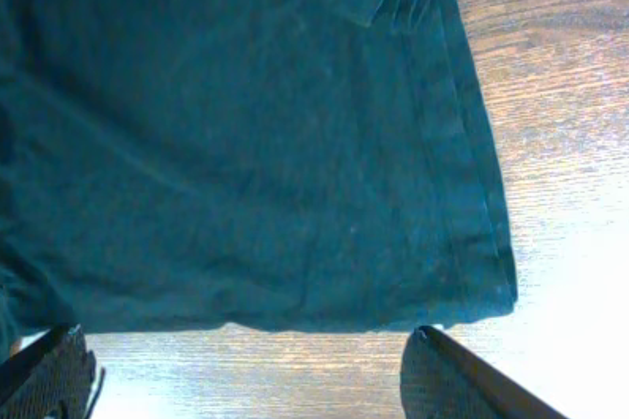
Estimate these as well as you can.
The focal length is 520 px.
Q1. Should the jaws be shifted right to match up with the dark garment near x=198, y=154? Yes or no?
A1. No

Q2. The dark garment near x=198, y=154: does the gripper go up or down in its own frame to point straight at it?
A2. Down

